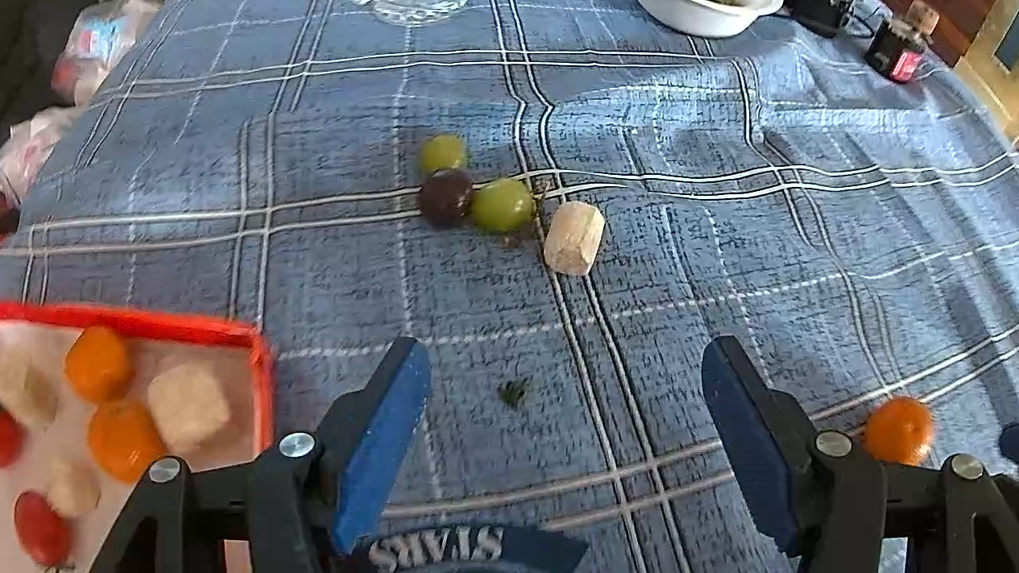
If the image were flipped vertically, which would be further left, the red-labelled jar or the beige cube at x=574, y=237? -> The beige cube
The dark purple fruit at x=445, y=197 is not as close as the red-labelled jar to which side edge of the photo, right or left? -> Right
